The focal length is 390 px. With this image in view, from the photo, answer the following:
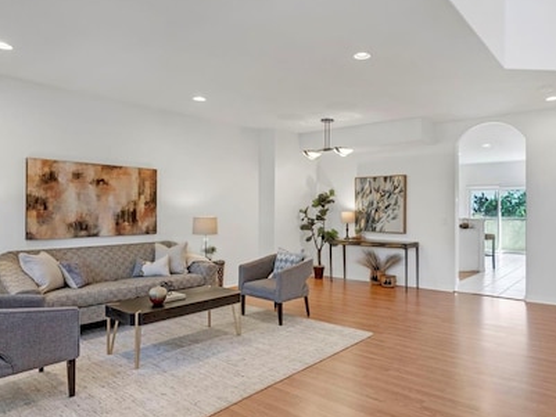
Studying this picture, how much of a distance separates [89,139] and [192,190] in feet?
5.46

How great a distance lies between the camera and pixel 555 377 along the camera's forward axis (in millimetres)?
2903

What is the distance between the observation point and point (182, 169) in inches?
254

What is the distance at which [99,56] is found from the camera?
4012 millimetres

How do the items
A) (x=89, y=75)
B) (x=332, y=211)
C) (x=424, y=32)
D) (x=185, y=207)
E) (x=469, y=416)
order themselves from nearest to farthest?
(x=469, y=416)
(x=424, y=32)
(x=89, y=75)
(x=185, y=207)
(x=332, y=211)

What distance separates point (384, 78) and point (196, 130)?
11.4ft

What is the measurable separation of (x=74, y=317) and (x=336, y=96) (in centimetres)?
377

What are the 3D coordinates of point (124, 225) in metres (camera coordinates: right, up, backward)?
(-2.11, -0.23, -5.71)

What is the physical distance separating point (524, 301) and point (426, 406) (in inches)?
150

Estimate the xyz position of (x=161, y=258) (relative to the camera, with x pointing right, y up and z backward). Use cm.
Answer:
(-153, -67, -545)

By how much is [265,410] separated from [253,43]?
295 centimetres

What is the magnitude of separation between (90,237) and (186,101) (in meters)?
2.23

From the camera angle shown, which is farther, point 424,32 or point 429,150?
point 429,150

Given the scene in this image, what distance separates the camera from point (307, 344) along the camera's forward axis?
12.9ft

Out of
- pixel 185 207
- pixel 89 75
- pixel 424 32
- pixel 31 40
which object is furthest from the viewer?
pixel 185 207

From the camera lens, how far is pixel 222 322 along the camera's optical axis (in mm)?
4810

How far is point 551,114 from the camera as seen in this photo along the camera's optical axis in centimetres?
524

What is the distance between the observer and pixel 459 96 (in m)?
4.80

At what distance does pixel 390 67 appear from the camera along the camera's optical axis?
389 centimetres

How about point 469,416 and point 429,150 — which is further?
point 429,150

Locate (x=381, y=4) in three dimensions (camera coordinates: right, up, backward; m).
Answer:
(0.75, 1.45, -2.69)

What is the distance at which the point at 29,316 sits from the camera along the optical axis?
9.21ft
